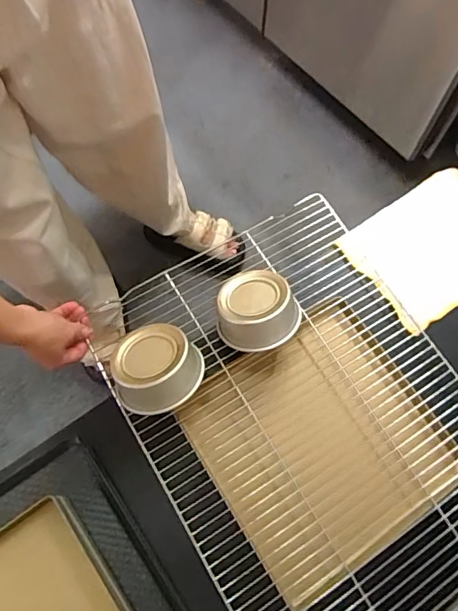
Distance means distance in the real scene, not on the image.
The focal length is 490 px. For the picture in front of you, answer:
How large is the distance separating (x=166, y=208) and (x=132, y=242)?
14.41 inches

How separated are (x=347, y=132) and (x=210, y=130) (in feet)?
1.285

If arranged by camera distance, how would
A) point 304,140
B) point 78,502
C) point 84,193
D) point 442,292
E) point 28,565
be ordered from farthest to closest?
point 304,140 → point 84,193 → point 442,292 → point 78,502 → point 28,565

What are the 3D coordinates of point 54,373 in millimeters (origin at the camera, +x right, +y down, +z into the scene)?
(-380, 148, 1103)

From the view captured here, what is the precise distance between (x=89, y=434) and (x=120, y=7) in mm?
542

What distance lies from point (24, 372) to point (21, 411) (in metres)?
0.088

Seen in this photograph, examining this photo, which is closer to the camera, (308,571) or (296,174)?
(308,571)

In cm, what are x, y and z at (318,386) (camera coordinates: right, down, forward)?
(12.4, 11.0, 66.8)

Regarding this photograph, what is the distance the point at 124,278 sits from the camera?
1.343 m

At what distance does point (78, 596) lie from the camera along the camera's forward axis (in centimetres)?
56.0

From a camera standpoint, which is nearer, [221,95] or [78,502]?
[78,502]

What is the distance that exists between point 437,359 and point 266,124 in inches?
37.46

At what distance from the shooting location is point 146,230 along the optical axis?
1.195 meters

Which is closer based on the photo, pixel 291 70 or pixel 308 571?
pixel 308 571

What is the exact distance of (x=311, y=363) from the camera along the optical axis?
0.679 metres

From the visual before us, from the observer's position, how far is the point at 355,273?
724 mm

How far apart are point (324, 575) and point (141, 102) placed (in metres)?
0.673

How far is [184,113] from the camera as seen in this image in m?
1.409

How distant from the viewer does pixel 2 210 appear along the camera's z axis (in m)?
0.656

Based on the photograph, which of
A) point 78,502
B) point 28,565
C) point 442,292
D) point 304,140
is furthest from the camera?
point 304,140

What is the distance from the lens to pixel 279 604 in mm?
561

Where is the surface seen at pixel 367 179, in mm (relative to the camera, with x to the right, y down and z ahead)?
(379, -344, 1310)

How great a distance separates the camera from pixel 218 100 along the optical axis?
1432 mm
